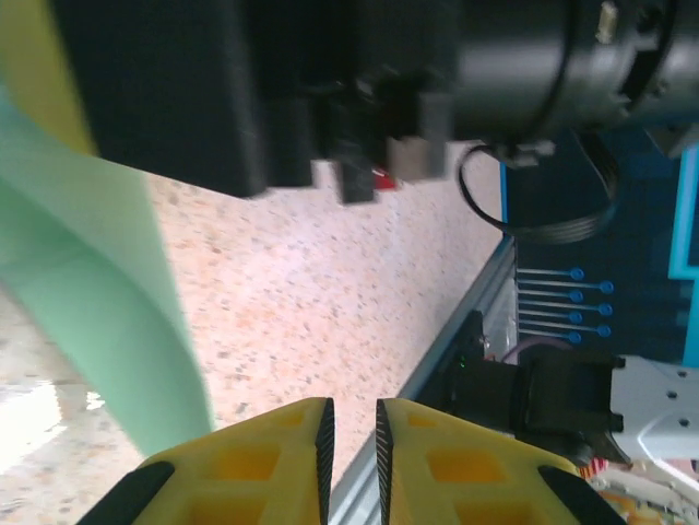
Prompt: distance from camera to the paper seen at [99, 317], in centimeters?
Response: Approximately 13.5 centimeters.

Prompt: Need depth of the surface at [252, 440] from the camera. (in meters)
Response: Approximately 0.069 meters.

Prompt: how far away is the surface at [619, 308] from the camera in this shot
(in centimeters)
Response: Approximately 61.7 centimeters.

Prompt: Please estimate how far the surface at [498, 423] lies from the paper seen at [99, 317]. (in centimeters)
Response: Approximately 33.1 centimeters.

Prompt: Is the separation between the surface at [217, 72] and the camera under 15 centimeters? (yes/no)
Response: Yes.

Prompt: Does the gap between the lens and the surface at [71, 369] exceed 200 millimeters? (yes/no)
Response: No.

